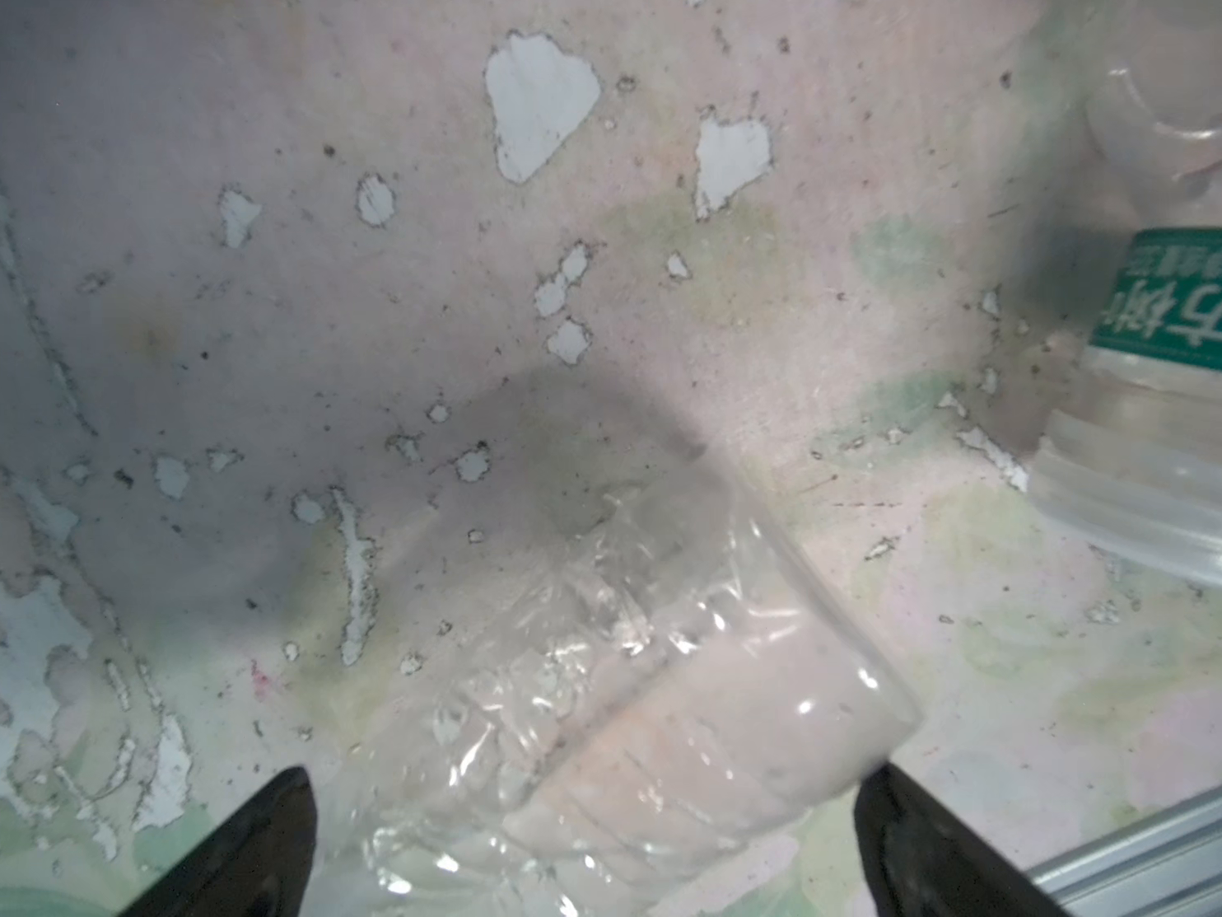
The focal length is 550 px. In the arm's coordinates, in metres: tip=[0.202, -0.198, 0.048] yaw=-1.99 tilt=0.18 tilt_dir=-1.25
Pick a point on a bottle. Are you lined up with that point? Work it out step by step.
Bottle: pixel (1210, 461)
Going straight down, the gripper lands at: (566, 635)
Offset right in the picture ≈ 0.096 m
Offset up in the picture ≈ 0.050 m
Picture right, in the arm's axes = (cos(yaw), sin(yaw)) = (cos(-1.99), sin(-1.99)) = (-0.407, -0.913)
Picture up, in the arm's axes = (-sin(yaw), cos(yaw)) = (0.913, -0.407)
Move = offset right * picture right + offset up * picture up = 0.096 * (-0.407, -0.913) + 0.050 * (0.913, -0.407) = (0.007, -0.108) m
New position = tip + move = (0.202, -0.198) + (0.007, -0.108) = (0.209, -0.306) m
Length of the move = sqrt(0.007^2 + (-0.108)^2) = 0.108 m
Lined up (within 0.02 m)? 0.108 >= 0.02, so no
